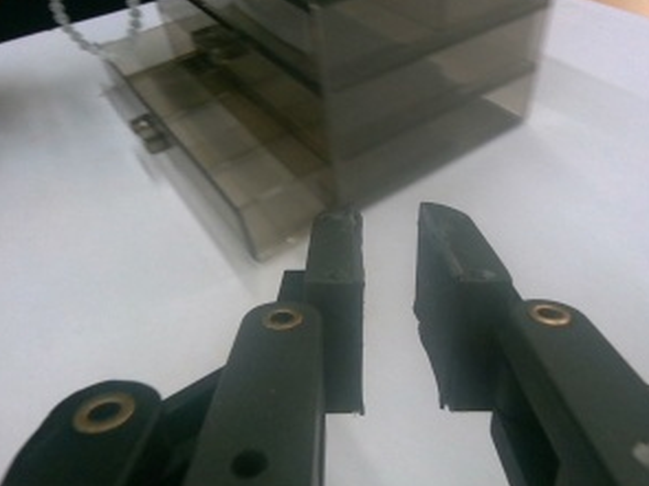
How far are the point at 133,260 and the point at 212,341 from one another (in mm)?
68

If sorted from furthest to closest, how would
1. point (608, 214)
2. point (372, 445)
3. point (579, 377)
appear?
point (608, 214) → point (372, 445) → point (579, 377)

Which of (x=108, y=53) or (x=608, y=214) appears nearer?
(x=608, y=214)

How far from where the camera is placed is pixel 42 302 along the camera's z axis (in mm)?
224

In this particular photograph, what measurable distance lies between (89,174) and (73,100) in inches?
4.08

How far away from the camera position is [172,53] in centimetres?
36.6

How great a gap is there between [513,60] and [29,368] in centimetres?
26.2

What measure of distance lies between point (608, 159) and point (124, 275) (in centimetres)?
25.2

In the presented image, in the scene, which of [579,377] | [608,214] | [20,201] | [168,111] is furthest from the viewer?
[168,111]

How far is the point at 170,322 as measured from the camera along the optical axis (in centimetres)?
20.7

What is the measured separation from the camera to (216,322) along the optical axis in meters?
0.20

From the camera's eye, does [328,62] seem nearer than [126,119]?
Yes

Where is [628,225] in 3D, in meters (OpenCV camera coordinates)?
(0.141, -0.008, 0.212)

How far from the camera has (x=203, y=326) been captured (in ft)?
0.67

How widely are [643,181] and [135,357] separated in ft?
0.83

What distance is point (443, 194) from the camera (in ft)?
0.79

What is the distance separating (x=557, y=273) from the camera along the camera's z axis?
19.9 centimetres

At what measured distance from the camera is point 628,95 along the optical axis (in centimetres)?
28.3

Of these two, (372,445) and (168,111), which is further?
(168,111)

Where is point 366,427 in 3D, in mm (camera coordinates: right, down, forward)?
(15, 64, 165)

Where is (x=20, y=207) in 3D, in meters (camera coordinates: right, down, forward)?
(-0.169, -0.020, 0.276)

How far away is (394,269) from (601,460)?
16.6cm

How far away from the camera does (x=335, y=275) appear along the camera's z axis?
78mm
